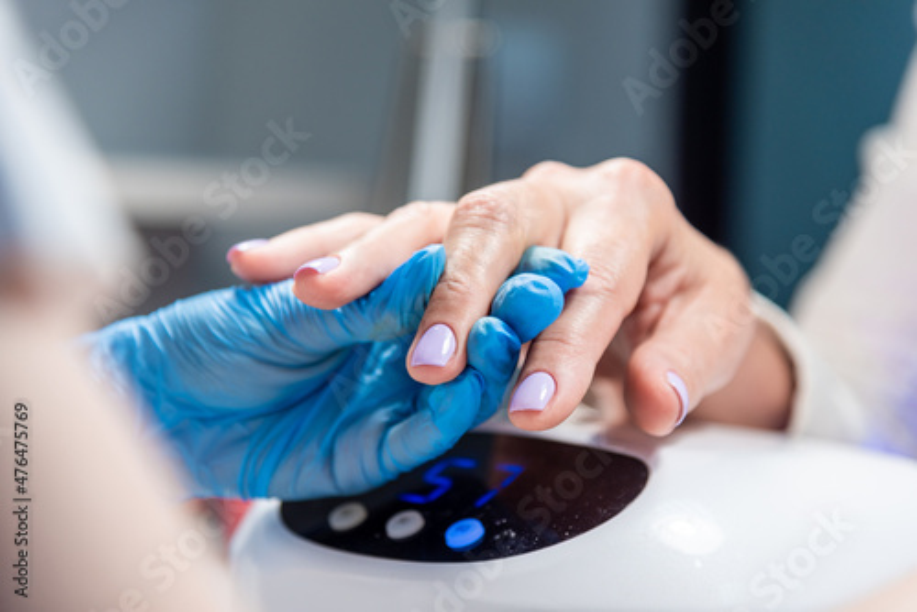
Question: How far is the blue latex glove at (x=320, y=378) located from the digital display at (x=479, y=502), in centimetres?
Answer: 7.0

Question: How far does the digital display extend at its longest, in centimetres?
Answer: 10.9

